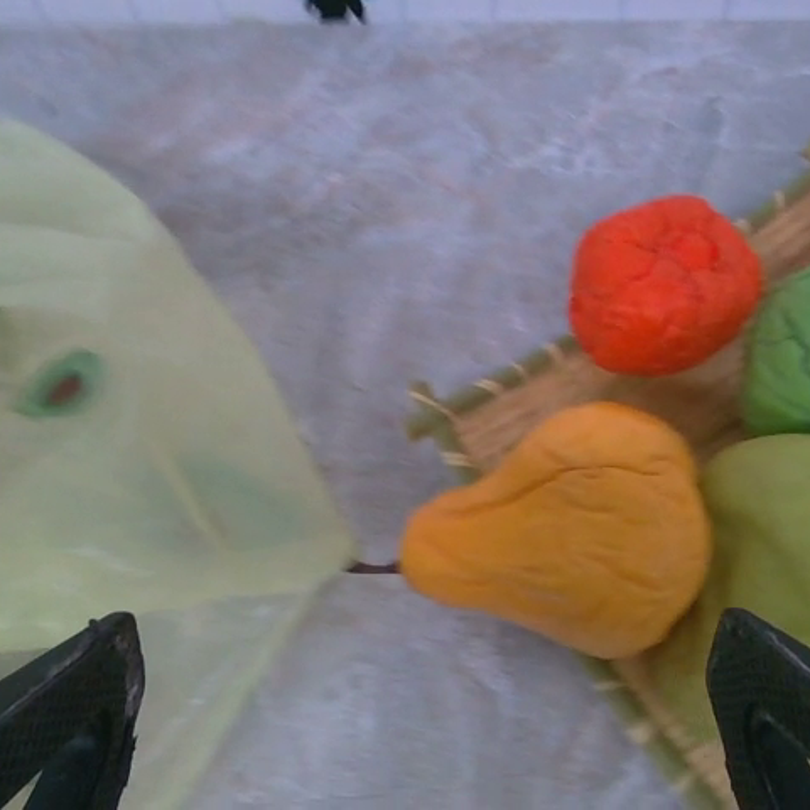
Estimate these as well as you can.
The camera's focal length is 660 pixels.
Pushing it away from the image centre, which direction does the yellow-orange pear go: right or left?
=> right
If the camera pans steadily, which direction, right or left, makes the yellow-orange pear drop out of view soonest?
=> left
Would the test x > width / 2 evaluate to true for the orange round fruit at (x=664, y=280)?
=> yes
